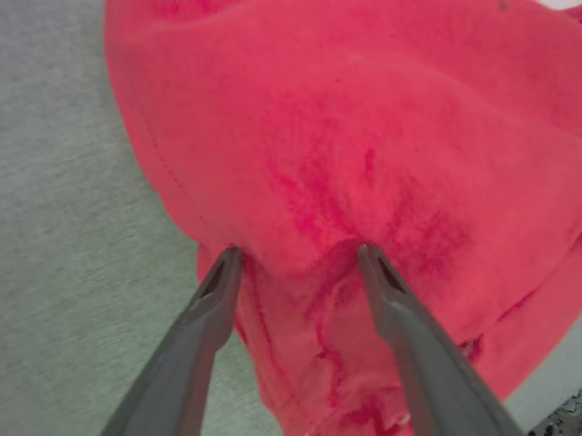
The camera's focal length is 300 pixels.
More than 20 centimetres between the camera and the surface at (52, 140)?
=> no
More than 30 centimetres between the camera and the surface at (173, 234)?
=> no
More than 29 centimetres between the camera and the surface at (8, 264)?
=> no
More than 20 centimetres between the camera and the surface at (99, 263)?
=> no
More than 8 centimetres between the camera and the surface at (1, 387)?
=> yes
